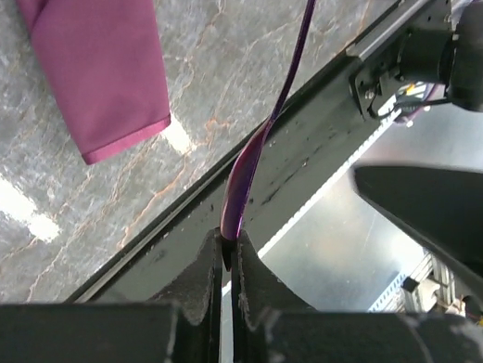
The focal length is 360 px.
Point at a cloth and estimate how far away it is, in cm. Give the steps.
Pixel: (88, 15)
Opposite edges: (41, 66), (155, 20)
Apparent span = √((155 − 41)² + (66 − 20)²) = 123 px
Physical span ≈ 8.6 cm
Depth = focal length × physical span ÷ apparent span = 360 × 8.6 ÷ 123 = 25.2 cm
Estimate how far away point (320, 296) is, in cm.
57.4
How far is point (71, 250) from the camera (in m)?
0.31
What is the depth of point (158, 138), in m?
0.32
